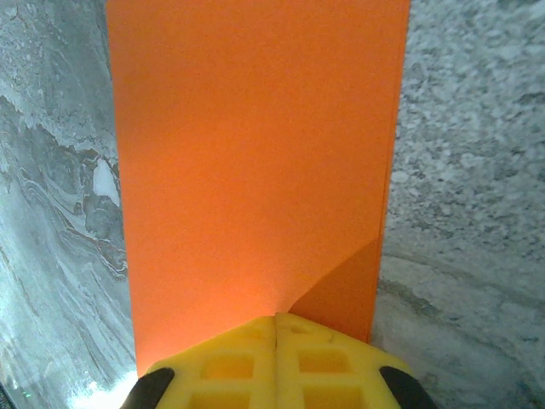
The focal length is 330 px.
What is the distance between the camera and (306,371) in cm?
7.1

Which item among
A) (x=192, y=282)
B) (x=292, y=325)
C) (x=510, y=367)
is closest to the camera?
(x=510, y=367)

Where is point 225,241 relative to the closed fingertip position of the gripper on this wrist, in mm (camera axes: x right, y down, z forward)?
(-16, -24, 7)

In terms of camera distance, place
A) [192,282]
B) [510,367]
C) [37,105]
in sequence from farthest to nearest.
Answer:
1. [37,105]
2. [192,282]
3. [510,367]

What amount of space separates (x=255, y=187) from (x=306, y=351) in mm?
42

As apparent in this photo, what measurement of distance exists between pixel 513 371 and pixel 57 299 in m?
0.23

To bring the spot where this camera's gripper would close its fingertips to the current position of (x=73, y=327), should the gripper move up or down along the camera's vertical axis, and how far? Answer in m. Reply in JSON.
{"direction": "down", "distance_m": 0.038}

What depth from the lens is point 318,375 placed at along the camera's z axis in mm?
61

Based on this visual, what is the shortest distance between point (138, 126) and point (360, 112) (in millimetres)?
81

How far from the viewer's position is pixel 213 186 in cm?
9.9

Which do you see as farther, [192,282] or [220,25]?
[192,282]

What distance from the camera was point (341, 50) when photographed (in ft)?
0.22

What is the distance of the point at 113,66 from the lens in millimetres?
118

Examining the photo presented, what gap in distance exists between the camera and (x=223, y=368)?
72mm

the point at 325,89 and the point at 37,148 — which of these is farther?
the point at 37,148

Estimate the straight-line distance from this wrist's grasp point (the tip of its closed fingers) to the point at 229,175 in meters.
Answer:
0.05

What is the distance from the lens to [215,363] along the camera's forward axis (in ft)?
0.23

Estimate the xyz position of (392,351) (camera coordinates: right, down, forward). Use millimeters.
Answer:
(27, 33, 75)

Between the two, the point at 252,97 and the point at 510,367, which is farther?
the point at 252,97

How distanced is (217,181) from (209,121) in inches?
0.68

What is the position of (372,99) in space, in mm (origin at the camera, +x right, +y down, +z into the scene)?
(20, -21, 66)

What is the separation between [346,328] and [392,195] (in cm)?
3.5

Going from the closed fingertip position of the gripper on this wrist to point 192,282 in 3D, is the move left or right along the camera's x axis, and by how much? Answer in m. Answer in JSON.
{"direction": "left", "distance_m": 0.029}

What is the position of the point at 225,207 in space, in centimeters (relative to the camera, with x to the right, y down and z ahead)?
(-1.4, 0.1, 9.7)

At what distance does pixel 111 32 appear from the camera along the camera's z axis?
11.5cm

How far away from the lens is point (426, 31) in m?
0.06

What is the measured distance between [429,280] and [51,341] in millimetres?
259
